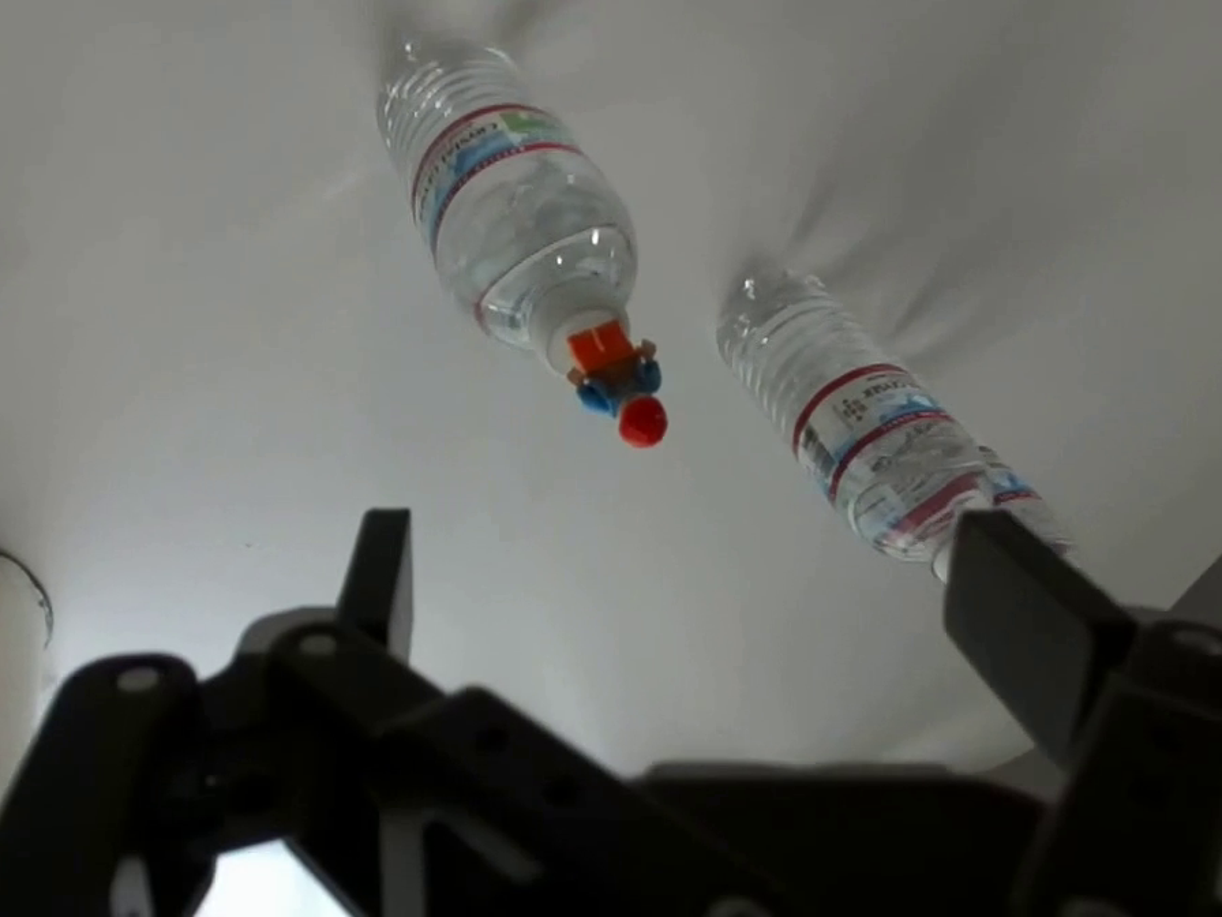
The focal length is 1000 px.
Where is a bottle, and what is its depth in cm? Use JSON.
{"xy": [516, 205], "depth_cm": 31.0}
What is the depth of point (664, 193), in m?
0.481
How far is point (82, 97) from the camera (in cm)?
39.9
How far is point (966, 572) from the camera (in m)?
0.156
